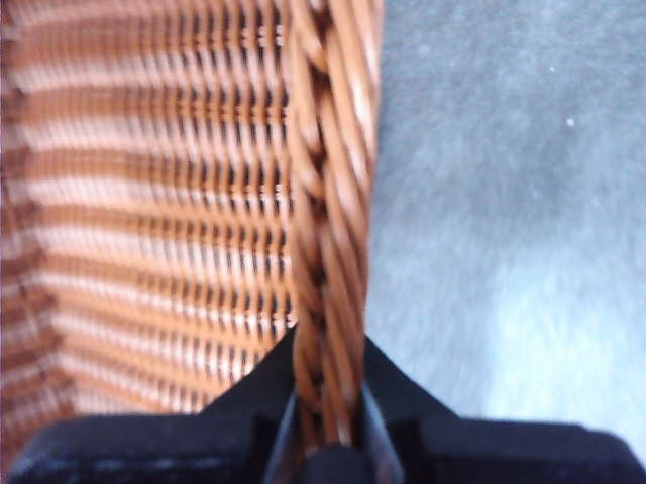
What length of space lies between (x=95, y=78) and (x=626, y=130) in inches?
6.51

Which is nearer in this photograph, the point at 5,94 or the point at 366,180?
the point at 366,180

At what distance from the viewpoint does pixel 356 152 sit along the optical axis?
0.261ft

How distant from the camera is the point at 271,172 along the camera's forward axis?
0.481 ft

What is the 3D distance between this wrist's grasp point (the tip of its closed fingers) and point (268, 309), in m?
0.033

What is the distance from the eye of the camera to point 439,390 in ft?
0.519

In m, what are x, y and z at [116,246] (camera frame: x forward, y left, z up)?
(0.175, 0.082, -0.002)

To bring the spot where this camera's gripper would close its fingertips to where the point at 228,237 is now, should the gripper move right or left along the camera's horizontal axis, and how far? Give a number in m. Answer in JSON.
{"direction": "left", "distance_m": 0.035}

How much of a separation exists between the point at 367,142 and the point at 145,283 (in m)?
0.128

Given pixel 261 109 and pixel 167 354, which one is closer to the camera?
pixel 261 109

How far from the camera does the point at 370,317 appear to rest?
0.520 ft

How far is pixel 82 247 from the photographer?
0.180m

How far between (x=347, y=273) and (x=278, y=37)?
8.7 centimetres

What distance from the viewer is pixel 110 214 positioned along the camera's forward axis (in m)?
0.171

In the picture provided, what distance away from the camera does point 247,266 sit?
0.158m

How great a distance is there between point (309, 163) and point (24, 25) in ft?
0.476

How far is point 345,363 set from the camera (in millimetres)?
86

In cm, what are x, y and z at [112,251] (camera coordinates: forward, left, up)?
(17.6, 8.4, -0.4)

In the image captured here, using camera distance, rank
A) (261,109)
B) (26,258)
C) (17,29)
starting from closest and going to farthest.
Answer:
(261,109) < (17,29) < (26,258)

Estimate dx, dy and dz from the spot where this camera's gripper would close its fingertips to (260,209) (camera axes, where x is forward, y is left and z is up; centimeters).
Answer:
(1.7, 2.3, 3.6)

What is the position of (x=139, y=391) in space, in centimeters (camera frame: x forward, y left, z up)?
(19.0, 7.9, -6.3)

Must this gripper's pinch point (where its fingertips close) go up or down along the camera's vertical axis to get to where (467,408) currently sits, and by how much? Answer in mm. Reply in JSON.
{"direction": "down", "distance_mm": 32}

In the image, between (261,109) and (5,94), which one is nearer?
(261,109)

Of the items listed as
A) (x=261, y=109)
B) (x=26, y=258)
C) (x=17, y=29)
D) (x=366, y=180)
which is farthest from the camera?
(x=26, y=258)

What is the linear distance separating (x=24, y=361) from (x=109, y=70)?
12.9 centimetres

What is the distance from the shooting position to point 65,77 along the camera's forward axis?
0.162 meters
